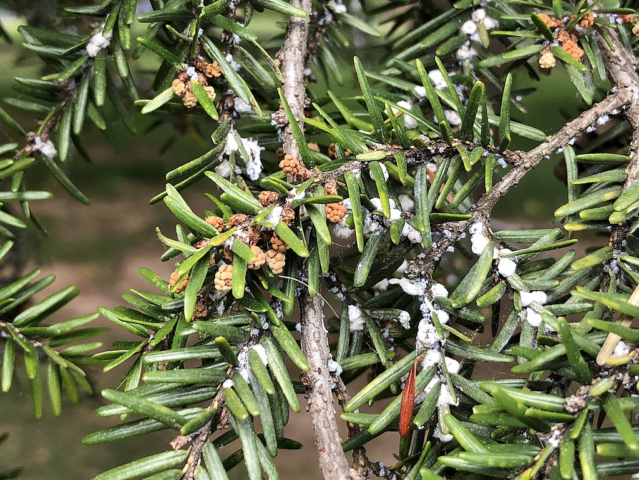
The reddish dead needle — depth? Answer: Estimated at 0.102 metres.
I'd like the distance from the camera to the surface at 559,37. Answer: 0.116 metres, roughly.
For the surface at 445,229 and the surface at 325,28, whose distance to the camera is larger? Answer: The surface at 325,28, by depth.
